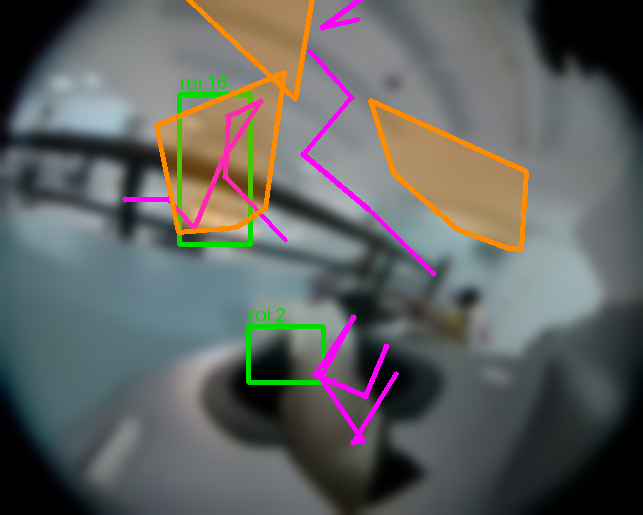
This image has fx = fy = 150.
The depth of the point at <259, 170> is 17.4 ft.
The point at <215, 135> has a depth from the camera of 12.8 ft.
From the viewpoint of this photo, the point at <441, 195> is 6.8 ft away.
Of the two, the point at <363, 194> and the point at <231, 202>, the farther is the point at <231, 202>.
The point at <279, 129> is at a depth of 12.6 ft.
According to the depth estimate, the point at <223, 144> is 14.0 ft from the camera.
